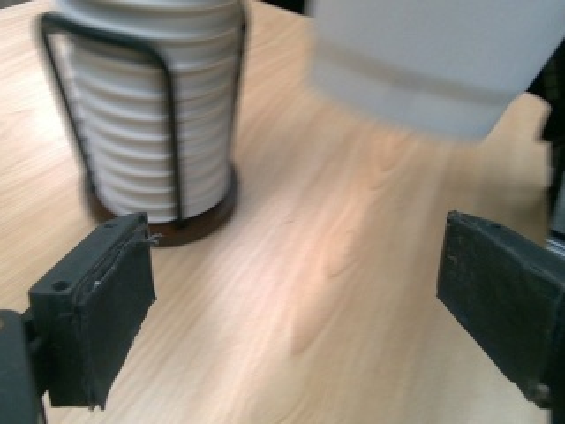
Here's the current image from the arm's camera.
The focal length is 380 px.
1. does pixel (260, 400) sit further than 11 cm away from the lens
Yes.
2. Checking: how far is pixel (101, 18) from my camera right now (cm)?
Roughly 14.8 cm.
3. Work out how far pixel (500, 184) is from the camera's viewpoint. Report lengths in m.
Roughly 0.340 m.
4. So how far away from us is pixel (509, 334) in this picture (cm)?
Roughly 7.8 cm.
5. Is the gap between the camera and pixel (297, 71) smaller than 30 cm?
No.
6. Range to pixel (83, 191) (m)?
Roughly 0.242 m.
